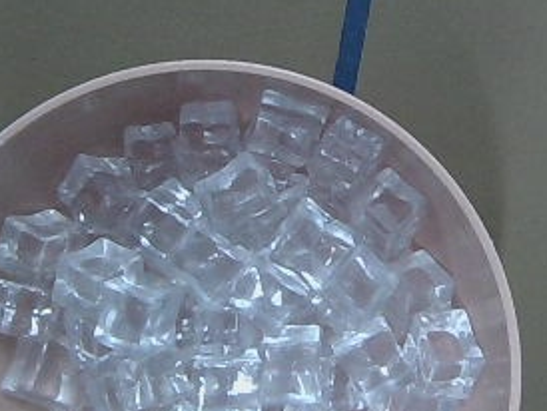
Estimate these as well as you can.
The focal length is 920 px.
What's the distance to point x=252, y=90 from the camera position? No need to be exact. Tell me briefly. Maybe 32 cm.
What depth would a depth sensor at the camera report for point x=58, y=194? No need to be exact. Tell me briefly. Around 36 cm.
Compute the depth of point x=516, y=72 in camera coordinates. No need to be exact. Answer in a sentence. I'd say 38 cm.
What is the depth value of point x=476, y=178? No need to be exact. Answer in a sentence. I'd say 39 cm.
How far does the camera sit from point x=386, y=404? No need to be exact. Answer in a sentence. It's about 35 cm away.
Please estimate how far point x=176, y=326 lies from point x=272, y=40. No need to be exact. Tell me briefly. Around 12 cm.
